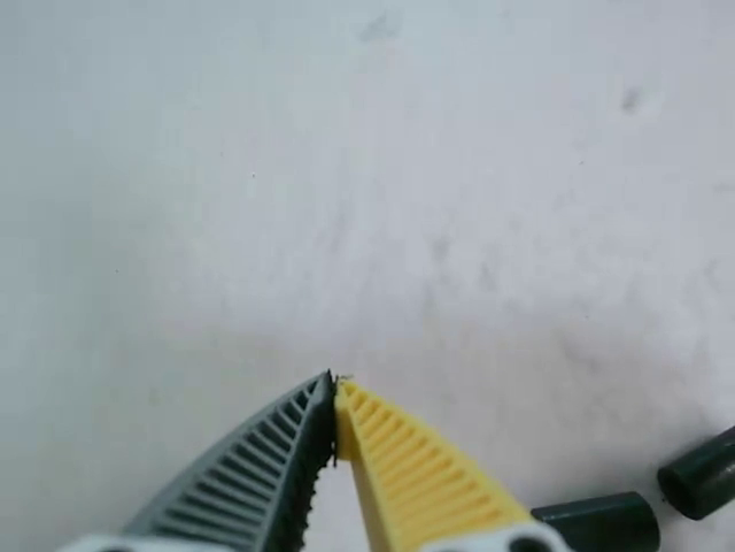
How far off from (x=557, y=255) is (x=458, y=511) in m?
0.134

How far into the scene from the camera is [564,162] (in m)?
0.215

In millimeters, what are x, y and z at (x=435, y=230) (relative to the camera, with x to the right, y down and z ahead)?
(27, -19, 206)

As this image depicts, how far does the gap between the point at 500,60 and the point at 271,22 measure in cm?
11.3

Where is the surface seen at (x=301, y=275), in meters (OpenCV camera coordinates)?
(-0.026, -0.001, 0.201)

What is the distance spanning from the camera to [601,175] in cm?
21.2

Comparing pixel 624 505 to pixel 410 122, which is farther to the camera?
pixel 410 122

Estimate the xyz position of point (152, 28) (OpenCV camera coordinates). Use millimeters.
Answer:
(-110, -126, 263)

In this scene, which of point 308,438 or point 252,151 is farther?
point 252,151

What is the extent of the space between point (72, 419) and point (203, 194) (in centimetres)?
9.8

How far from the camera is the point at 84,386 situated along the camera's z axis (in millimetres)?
188

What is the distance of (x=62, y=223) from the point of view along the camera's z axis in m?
0.216

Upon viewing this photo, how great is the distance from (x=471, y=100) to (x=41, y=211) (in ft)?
0.625

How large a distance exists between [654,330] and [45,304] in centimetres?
22.8

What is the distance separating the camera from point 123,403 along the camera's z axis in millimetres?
185

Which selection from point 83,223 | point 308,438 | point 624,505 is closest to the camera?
point 308,438

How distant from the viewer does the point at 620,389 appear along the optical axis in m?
0.179

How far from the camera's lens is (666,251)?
0.648ft

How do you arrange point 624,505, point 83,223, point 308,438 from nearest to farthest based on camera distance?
1. point 308,438
2. point 624,505
3. point 83,223

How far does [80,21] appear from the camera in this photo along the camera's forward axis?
26.8 centimetres

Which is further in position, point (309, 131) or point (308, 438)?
point (309, 131)

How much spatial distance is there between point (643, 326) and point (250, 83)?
0.196 metres

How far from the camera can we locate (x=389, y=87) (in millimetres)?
236
